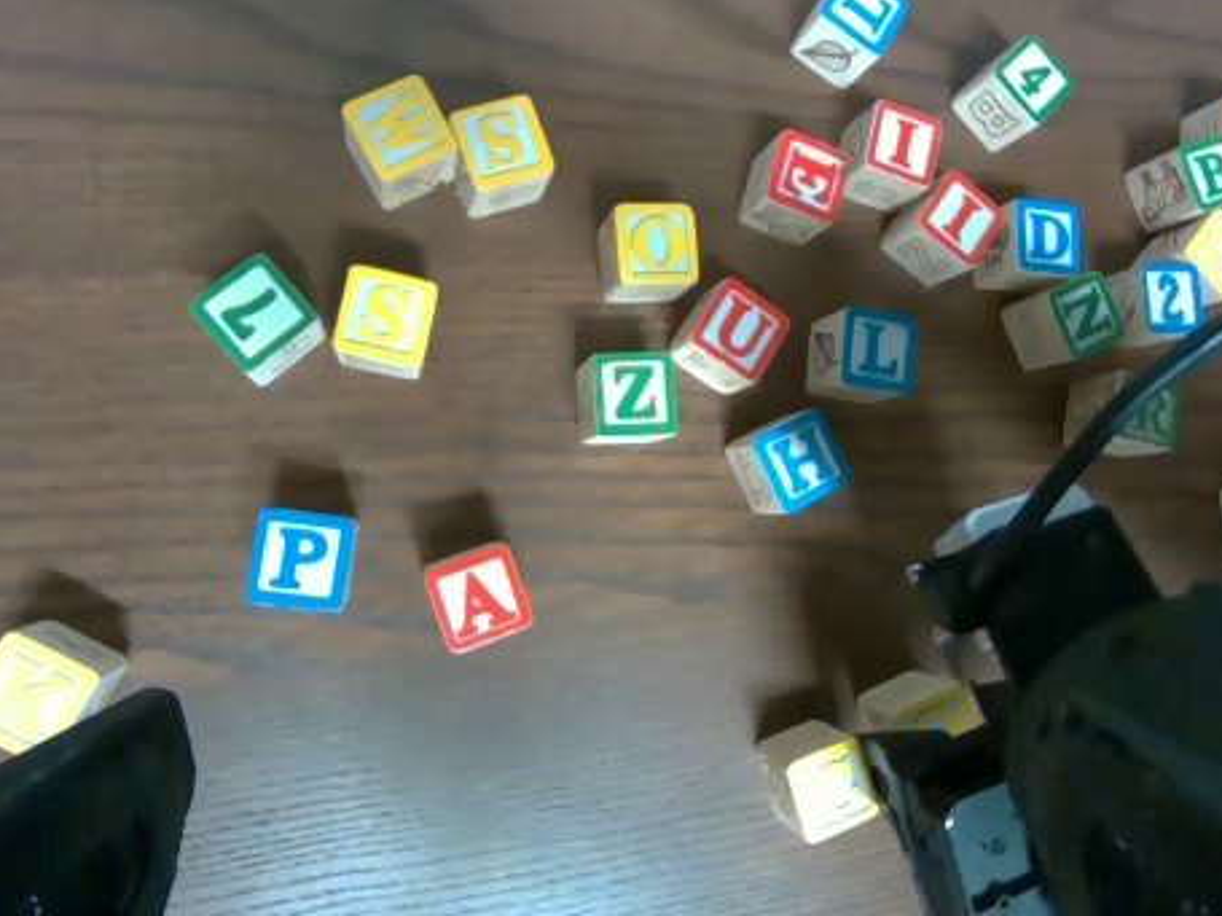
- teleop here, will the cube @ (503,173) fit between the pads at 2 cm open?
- No
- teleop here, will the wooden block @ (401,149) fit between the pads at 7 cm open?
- Yes
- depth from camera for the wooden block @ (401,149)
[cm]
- The wooden block @ (401,149) sits about 29.9 cm away.
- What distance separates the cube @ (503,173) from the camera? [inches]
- Somewhere near 12.1 in.
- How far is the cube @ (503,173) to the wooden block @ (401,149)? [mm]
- Approximately 36 mm.
